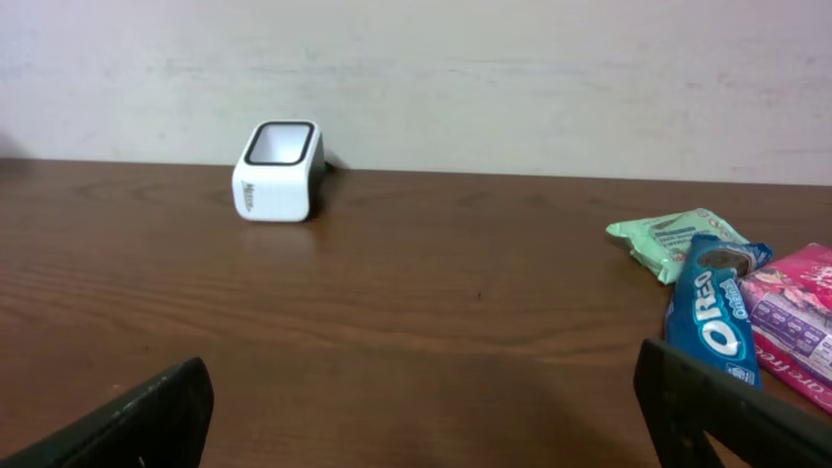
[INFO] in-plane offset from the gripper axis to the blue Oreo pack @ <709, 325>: right by 8.4 in; down by 4.5 in
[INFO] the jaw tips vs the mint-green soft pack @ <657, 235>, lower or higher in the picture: lower
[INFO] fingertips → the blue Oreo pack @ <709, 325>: 11.7 in
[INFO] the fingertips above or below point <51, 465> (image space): above
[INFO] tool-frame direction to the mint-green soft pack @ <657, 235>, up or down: down
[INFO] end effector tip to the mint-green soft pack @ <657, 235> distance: 15.5 in
